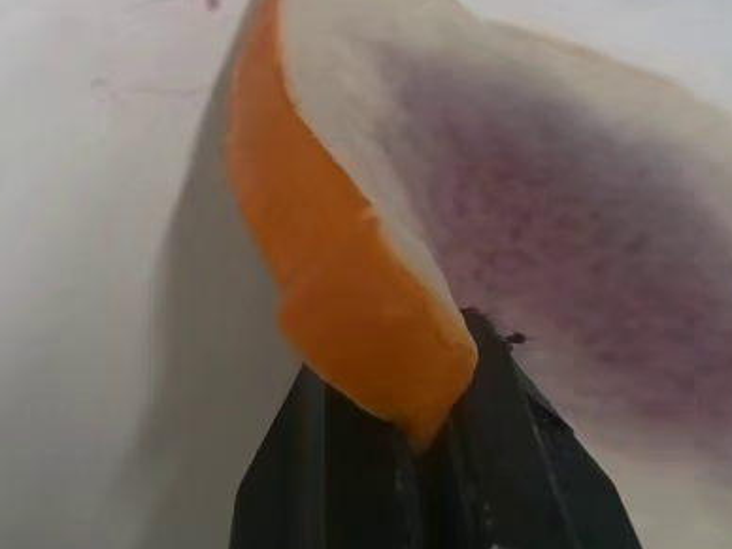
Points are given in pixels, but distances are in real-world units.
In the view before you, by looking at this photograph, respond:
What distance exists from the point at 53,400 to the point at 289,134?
0.159 feet

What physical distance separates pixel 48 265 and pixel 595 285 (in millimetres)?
83

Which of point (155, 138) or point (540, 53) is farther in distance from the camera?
point (540, 53)

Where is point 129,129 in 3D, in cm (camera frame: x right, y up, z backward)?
(-3.8, 2.4, -12.0)

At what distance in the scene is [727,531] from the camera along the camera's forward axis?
0.105 m

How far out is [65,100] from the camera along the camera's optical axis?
0.120m

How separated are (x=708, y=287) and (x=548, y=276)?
0.030 m

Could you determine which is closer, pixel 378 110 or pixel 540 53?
pixel 378 110

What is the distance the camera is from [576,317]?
117 mm

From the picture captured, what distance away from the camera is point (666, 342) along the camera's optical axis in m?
0.119

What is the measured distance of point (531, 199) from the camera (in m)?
0.123

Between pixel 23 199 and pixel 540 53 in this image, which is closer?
pixel 23 199

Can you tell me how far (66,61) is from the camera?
0.407 ft

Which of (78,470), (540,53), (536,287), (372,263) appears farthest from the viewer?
(540,53)

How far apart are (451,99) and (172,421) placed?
6.8cm

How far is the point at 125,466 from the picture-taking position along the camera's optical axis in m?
0.098

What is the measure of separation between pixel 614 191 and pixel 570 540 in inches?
3.19

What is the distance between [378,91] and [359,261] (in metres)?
0.066

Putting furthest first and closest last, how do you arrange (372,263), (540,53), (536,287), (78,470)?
(540,53), (536,287), (78,470), (372,263)

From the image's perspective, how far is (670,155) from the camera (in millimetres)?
139

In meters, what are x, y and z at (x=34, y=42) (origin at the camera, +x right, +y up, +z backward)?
(-0.056, 0.040, -0.124)

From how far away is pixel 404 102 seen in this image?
0.403ft

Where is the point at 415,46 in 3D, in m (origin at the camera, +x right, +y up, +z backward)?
(0.008, 0.039, -0.128)
